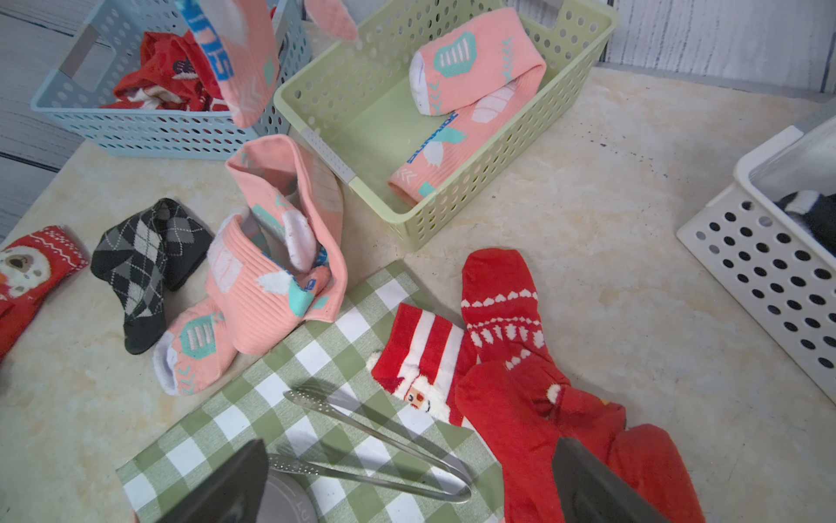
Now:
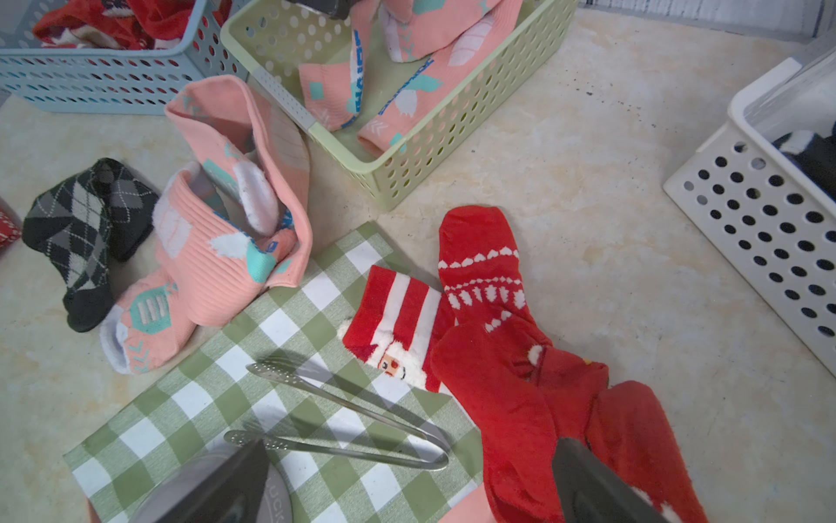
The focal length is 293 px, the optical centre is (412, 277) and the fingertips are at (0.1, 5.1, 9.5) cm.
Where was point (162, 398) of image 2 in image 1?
[205, 419]
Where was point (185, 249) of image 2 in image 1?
[236, 285]
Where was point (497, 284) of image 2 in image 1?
[517, 324]
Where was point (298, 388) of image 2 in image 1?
[329, 416]
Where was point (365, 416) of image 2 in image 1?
[391, 446]
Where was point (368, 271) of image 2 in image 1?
[396, 308]
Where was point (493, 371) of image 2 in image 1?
[514, 409]
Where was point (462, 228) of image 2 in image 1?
[483, 269]
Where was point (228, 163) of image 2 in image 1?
[277, 211]
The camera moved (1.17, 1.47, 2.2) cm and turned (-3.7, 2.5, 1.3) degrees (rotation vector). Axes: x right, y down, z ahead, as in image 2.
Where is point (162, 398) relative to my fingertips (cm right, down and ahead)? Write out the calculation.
In image 1: (205, 419)
Lens distortion: small
Corrected for the turn = (205, 419) rotated by (3.7, -2.5, -1.3) degrees = (195, 405)
Disparity in x = 195 - 162 = 33 px
Pixels from centre = 195 - 412 = -217 px
Depth = (focal length * move right - pixels from centre * move ahead) / disparity = (293 * 1.17 - (-217) * 2.2) / 33 = (342.81 - (-477.4)) / 33 = 820.21 / 33 = 24.9 cm
Right of the camera ~ -21.3 cm
Down from the camera ~ 9.4 cm
Offset = (right, down, depth) - fingertips = (-21.3, 9.4, 24.9) - (0.1, 5.1, 9.5) = (-21.4, 4.3, 15.4) cm
Between the fingers? no
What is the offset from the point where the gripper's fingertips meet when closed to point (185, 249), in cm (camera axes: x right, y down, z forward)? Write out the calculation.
In image 1: (236, 285)
Lens distortion: small
Corrected for the turn = (236, 285) rotated by (3.7, -2.5, -1.3) degrees = (218, 270)
Disparity in x = 218 - 185 = 33 px
Pixels from centre = 218 - 412 = -194 px
Depth = (focal length * move right - pixels from centre * move ahead) / disparity = (293 * 1.17 - (-194) * 2.2) / 33 = (342.81 - (-426.8)) / 33 = 769.61 / 33 = 23.3 cm
Right of the camera = (x - centre x) * depth / focal length = (185 - 412) * 23.3 / 293 = -18.1 cm
Down from the camera = (y - centre y) * depth / focal length = (249 - 277) * 23.3 / 293 = -2.2 cm
Offset = (right, down, depth) - fingertips = (-18.1, -2.2, 23.3) - (0.1, 5.1, 9.5) = (-18.2, -7.3, 13.8) cm
Between the fingers? no
